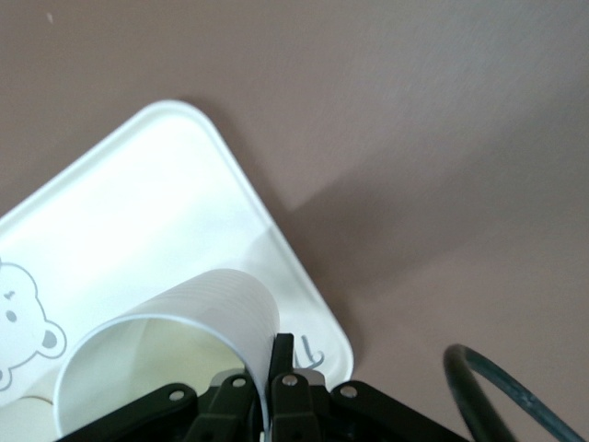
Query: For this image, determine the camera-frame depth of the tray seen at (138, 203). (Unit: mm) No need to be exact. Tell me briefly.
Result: Maybe 240 mm.
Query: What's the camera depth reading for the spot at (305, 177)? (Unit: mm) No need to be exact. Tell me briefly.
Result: Depth: 226 mm.
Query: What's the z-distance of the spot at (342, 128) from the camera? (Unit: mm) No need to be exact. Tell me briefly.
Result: It's about 218 mm away.
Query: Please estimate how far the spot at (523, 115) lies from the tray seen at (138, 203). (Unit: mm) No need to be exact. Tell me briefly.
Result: 245 mm or so.
